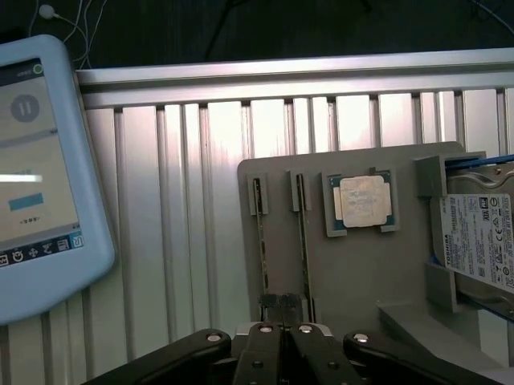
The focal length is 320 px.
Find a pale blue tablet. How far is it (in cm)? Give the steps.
Pixel: (56, 241)
Opposite edges: (57, 39), (57, 302)
Apparent span = 302 − 39 = 263 px
True span ≈ 22.1 cm
Distance from the camera = focal length × true span ÷ apparent span = 320 × 22.1 ÷ 263 = 26.9 cm
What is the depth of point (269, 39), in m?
1.108
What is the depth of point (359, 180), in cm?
27.1
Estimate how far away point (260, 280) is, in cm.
28.6
